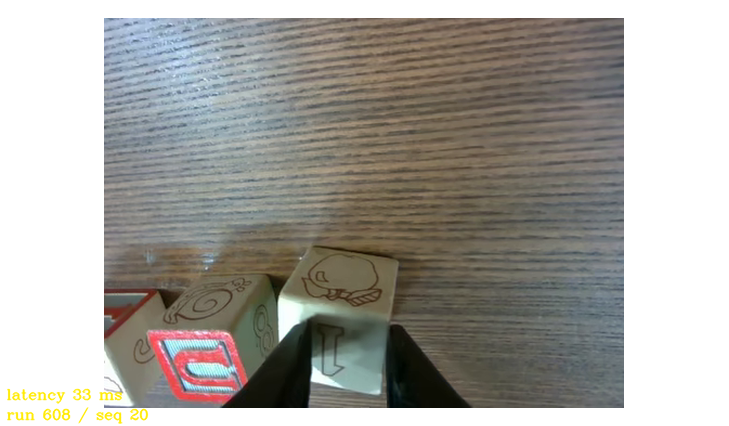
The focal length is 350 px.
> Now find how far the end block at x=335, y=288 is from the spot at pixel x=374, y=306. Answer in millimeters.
13 millimetres.
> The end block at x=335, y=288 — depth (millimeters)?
99 millimetres.
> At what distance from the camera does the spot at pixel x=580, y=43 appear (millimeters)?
88 millimetres.
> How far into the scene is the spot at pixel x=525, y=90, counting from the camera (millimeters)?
93 millimetres.
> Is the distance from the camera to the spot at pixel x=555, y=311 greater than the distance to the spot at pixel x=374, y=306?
Yes.
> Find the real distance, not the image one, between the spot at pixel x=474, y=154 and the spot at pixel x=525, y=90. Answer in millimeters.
20 millimetres.
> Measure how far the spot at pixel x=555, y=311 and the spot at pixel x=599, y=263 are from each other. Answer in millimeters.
21 millimetres.
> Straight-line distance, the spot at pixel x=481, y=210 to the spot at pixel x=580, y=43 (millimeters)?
49 millimetres.
